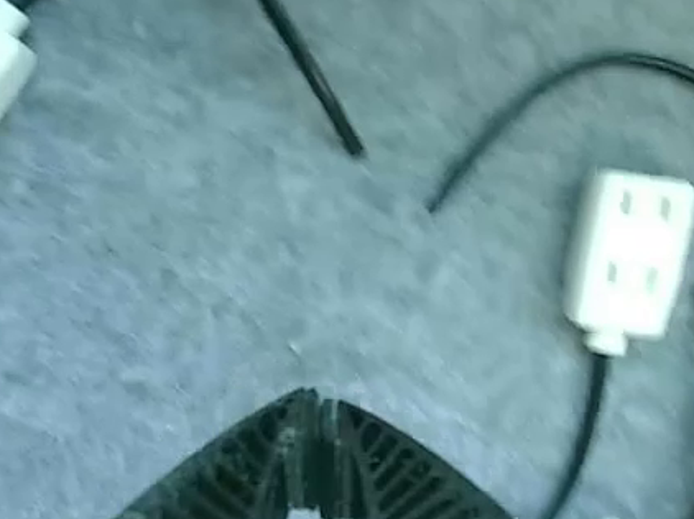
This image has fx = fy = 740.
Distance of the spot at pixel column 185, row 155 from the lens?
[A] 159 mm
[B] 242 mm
B

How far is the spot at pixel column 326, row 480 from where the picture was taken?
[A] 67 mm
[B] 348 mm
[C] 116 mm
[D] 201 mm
C

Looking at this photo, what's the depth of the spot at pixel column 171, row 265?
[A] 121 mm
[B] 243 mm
B

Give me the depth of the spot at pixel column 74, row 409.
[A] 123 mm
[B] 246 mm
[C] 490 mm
B

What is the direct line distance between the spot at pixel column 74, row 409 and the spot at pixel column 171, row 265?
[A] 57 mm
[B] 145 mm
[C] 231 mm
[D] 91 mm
A

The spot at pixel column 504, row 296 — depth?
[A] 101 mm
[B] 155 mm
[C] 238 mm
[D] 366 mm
C

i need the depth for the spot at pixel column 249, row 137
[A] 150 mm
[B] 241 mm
B

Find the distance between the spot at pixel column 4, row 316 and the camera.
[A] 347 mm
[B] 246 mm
B

